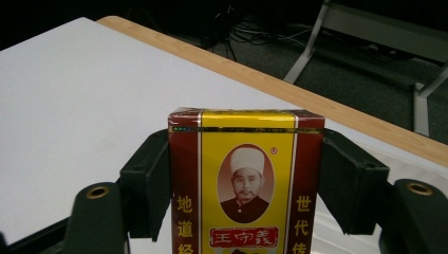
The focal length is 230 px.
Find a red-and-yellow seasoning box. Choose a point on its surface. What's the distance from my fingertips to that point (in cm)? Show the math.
Where the fingertips would meet: at (241, 140), depth: about 11.2 cm
Red-and-yellow seasoning box: at (244, 152), depth: about 8.6 cm
Forward = object depth - fingertip depth = 8.6 - 11.2 = -2.6 cm
Right of the fingertips: about -0.1 cm
Down from the fingertips: about 0.3 cm
Distance = sqrt(forward^2 + right^2 + down^2) = sqrt((-2.6)^2 + (-0.1)^2 + 0.3^2) = 2.6 cm
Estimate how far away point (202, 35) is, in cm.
155.3
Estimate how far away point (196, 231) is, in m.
0.09
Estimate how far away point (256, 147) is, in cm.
8.5
